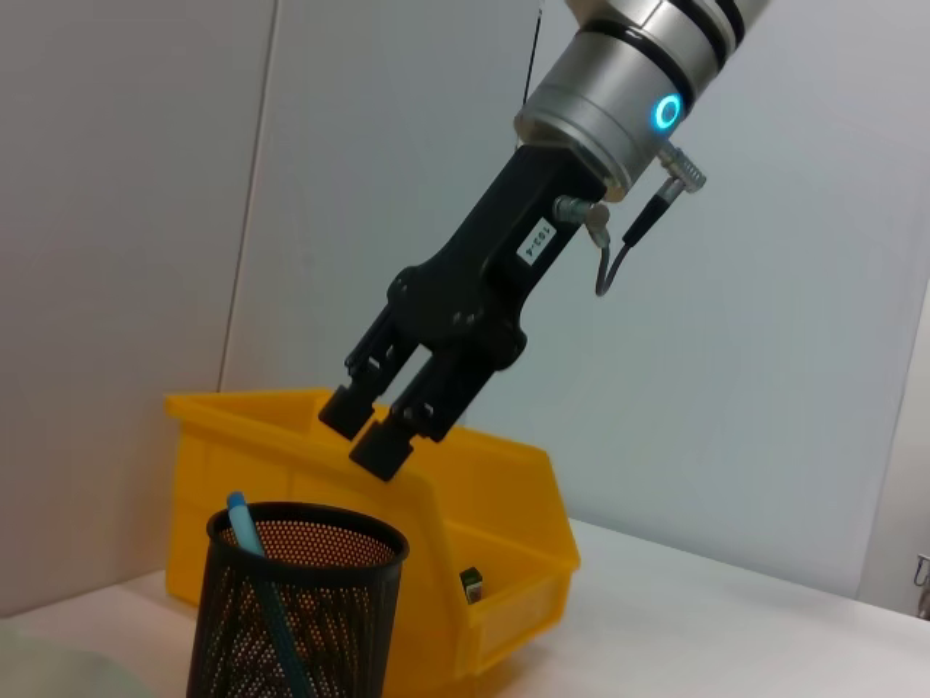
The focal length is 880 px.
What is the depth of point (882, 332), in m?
0.79
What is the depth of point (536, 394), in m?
0.92
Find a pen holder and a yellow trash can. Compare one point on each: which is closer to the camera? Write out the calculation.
Pen holder: at (324, 588), depth ≈ 33.2 cm
Yellow trash can: at (472, 500), depth ≈ 56.4 cm
Compare the depths: 33.2 < 56.4
Closer: pen holder
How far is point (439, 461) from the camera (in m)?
0.58
